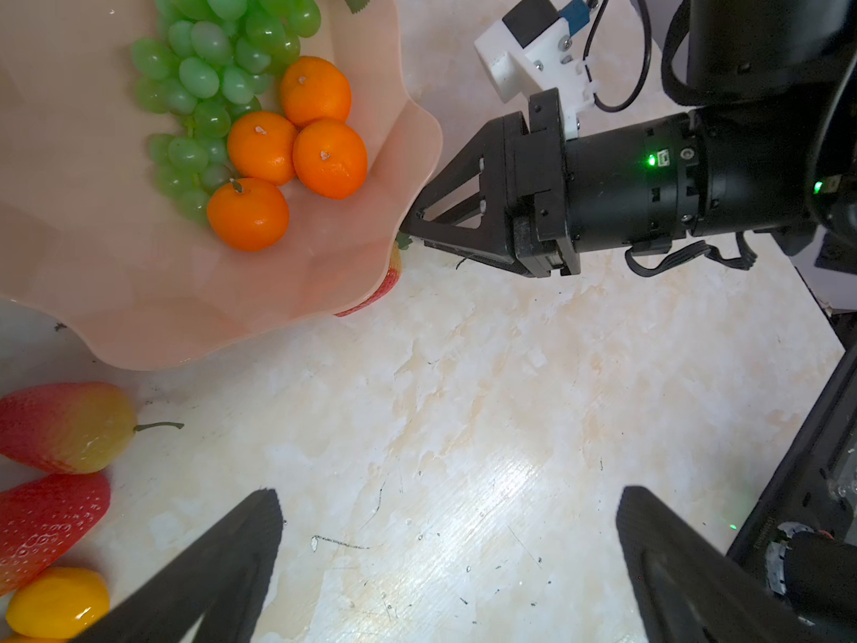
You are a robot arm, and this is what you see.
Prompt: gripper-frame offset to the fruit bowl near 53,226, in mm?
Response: 192 millimeters left, then 42 millimeters up, then 112 millimeters forward

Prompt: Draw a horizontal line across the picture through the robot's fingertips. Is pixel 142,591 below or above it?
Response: below

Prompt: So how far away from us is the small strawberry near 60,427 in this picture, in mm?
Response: 162 millimeters

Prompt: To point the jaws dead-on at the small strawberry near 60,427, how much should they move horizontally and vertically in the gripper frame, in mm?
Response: 174 millimeters left, then 30 millimeters down

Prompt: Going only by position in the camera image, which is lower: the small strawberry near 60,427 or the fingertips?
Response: the fingertips

